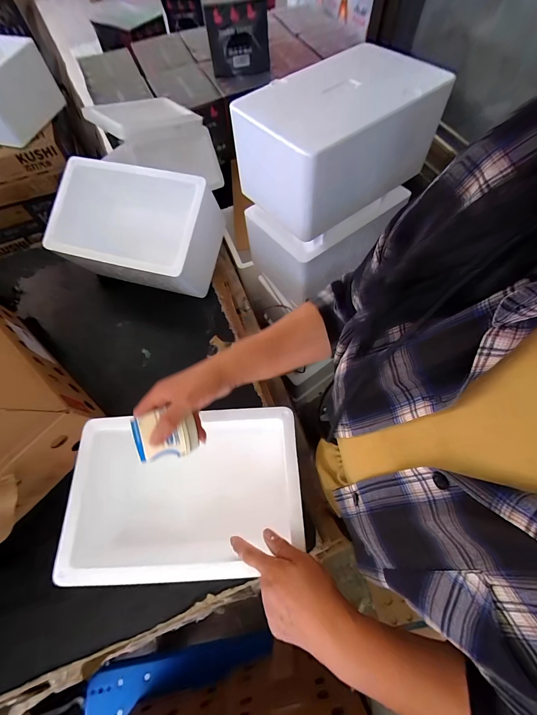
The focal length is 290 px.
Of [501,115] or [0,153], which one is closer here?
[0,153]

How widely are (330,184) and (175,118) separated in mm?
614

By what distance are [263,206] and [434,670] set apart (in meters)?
0.696

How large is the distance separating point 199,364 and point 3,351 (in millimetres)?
415

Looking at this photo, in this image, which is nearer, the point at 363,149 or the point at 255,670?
the point at 363,149

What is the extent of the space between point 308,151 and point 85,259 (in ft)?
1.691

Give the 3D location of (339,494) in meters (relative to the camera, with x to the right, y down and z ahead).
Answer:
(0.077, 0.149, 0.316)

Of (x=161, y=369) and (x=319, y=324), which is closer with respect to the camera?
(x=319, y=324)

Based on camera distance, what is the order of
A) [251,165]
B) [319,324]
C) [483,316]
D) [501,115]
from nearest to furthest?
[483,316] → [319,324] → [251,165] → [501,115]

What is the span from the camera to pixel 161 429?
1.083 feet

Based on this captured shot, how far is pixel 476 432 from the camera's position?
194 mm

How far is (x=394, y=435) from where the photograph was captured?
26.0cm

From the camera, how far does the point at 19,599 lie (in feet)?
1.693

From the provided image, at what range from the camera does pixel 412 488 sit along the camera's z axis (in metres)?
0.239

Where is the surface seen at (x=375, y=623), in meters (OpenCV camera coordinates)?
(0.114, 0.285, 0.314)

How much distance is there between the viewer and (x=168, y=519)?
52.6 cm

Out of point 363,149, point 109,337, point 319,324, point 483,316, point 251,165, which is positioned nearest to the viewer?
point 483,316

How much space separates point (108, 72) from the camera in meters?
1.017

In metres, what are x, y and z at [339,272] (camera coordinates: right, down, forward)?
(0.173, -0.209, 0.715)

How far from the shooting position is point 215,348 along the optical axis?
70.3 centimetres

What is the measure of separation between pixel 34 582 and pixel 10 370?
0.385m

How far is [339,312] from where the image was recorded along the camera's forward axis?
0.394 metres

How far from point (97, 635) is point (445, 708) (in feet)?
1.735
